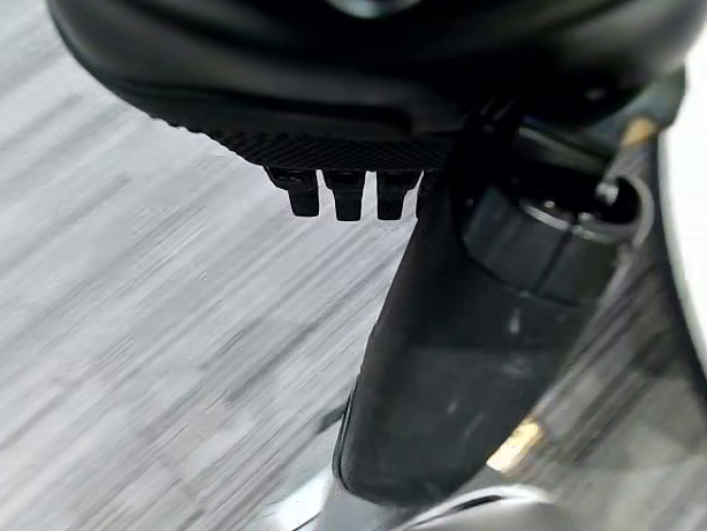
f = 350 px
How far away does the spot at (574, 479) sit from the point where this was shot in inches?
Answer: 20.5 inches
Guess how far the spot at (335, 283) is from the lens. I need it in inches.
Answer: 23.9 inches
How far is it from the spot at (574, 479) over to the spot at (214, 409) in inches?
Answer: 22.7 inches
Give the depth of the spot at (223, 241) relative to the camera. I need it in inches.
Answer: 24.8 inches
How far back from the lens is the spot at (214, 409) in inches?
Answer: 22.2 inches
How far away does the spot at (223, 499) sit from the point where this was shot in inches?
Answer: 21.0 inches
What depth would a depth sensor at the camera report for the spot at (44, 485) in inches?
Answer: 21.5 inches
